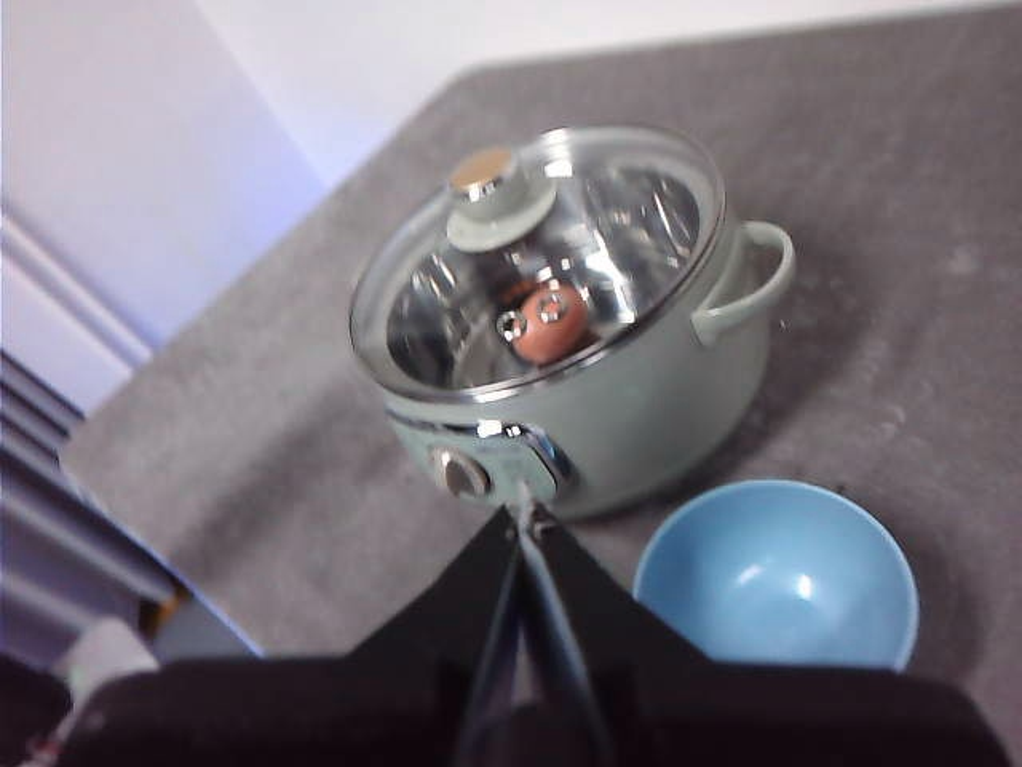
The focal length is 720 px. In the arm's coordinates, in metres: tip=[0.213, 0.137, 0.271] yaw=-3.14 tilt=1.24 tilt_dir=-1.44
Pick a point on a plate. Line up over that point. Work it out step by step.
Plate: pixel (778, 577)
Where the gripper would land: below the image
Offset right in the image ≈ 0.049 m
Offset up in the image ≈ 0.123 m
Image right, in the arm's axes = (cos(yaw), sin(yaw)) = (cos(-3.14), sin(-3.14)) = (-1.000, -0.002)
Image up, in the arm's axes = (-sin(yaw), cos(yaw)) = (0.002, -1.000)
Move = offset right × image right + offset up × image up = 0.049 × (-1.000, -0.002) + 0.123 × (0.002, -1.000) = (-0.049, -0.123) m
Goal = tip + move = (0.213, 0.137) + (-0.049, -0.123) = (0.164, 0.014) m
Distance to move = √((-0.049)² + (-0.123)²) = 0.132 m
Lined up before the move (within 0.02 m)? 0.132 ≥ 0.02, so no
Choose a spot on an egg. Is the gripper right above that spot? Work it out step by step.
Egg: pixel (546, 325)
Where the gripper would land: below the image
Offset right in the image ≈ -0.046 m
Offset up in the image ≈ 0.288 m
Image right, in the arm's axes = (cos(yaw), sin(yaw)) = (cos(-3.14), sin(-3.14)) = (-1.000, -0.002)
Image up, in the arm's axes = (-sin(yaw), cos(yaw)) = (0.002, -1.000)
Move = offset right × image right + offset up × image up = -0.046 × (-1.000, -0.002) + 0.288 × (0.002, -1.000) = (0.047, -0.288) m
Goal = tip + move = (0.213, 0.137) + (0.047, -0.288) = (0.260, -0.151) m
Distance to move = √(0.047² + (-0.288)²) = 0.292 m
Lined up (within 0.02 m)? 0.292 ≥ 0.02, so no
